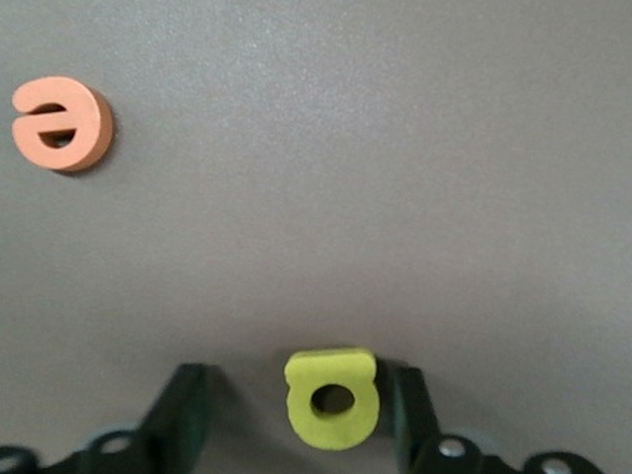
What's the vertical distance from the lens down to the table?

6.3 in

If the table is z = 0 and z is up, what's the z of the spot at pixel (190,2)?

0.0 in

